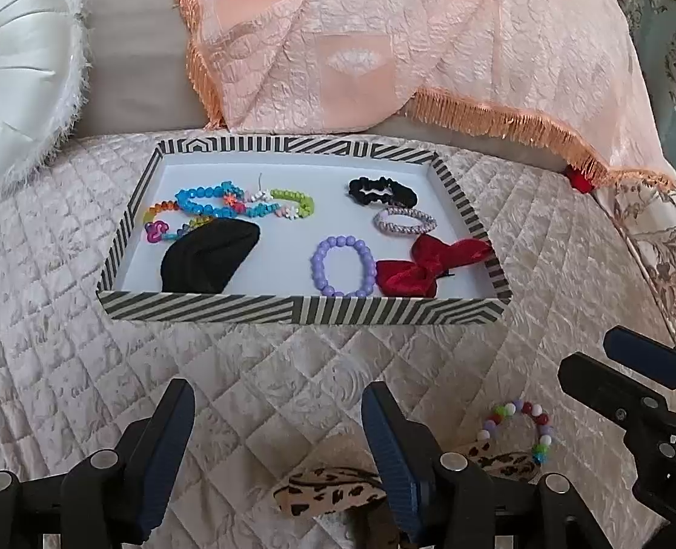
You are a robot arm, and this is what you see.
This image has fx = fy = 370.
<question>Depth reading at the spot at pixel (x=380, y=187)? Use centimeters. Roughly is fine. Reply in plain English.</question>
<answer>The spot at pixel (x=380, y=187) sits 41cm from the camera.</answer>
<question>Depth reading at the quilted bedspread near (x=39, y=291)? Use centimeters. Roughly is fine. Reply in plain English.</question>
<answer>The quilted bedspread near (x=39, y=291) sits 26cm from the camera.</answer>
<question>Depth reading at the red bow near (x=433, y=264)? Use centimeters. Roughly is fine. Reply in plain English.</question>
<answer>The red bow near (x=433, y=264) sits 32cm from the camera.</answer>
